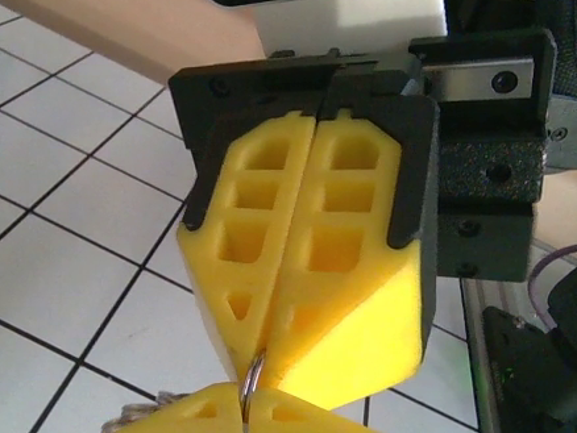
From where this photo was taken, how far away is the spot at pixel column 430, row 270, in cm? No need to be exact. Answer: about 11 cm
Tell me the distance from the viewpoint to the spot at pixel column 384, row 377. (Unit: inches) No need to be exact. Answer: about 4 in
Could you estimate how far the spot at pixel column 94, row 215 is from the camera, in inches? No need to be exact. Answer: about 17 in
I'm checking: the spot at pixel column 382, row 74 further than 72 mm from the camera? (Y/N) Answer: Y
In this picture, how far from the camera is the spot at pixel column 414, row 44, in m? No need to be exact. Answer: about 0.14 m
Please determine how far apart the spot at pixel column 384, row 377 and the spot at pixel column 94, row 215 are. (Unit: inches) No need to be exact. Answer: about 14 in
